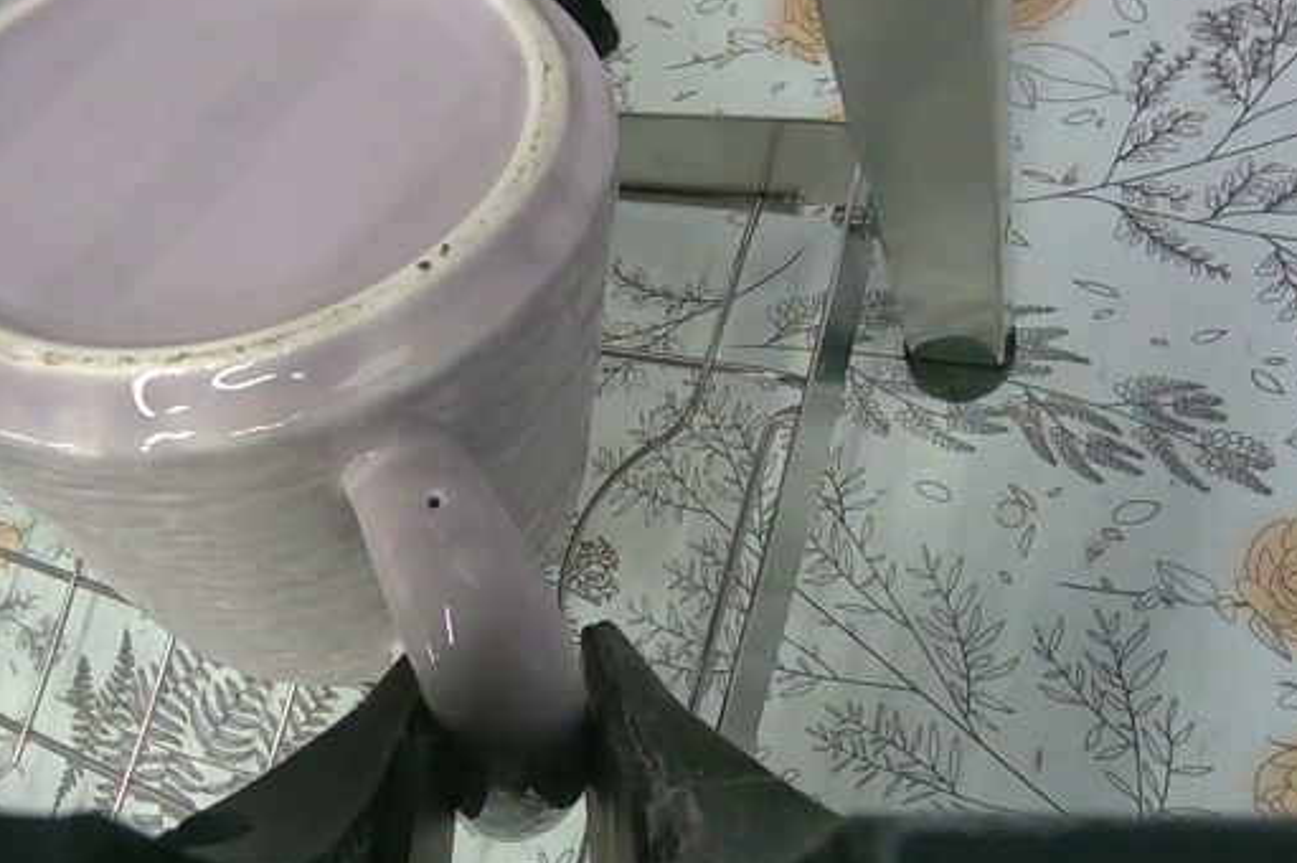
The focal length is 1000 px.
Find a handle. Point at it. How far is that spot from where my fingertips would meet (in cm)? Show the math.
Where the fingertips would meet: pixel (524, 643), depth: about 14.9 cm
Handle: pixel (478, 620), depth: about 10.4 cm
Ahead = object depth - fingertip depth = 10.4 - 14.9 = -4.5 cm
Right of the fingertips: about -0.5 cm
Down from the fingertips: about -0.8 cm
Distance = sqrt(ahead^2 + right^2 + down^2) = sqrt((-4.5)^2 + (-0.5)^2 + (-0.8)^2) = 4.6 cm
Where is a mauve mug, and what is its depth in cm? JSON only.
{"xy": [224, 242], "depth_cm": 11.2}
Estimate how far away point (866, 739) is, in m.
0.22
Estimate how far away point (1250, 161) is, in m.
0.21
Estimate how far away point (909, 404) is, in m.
0.23
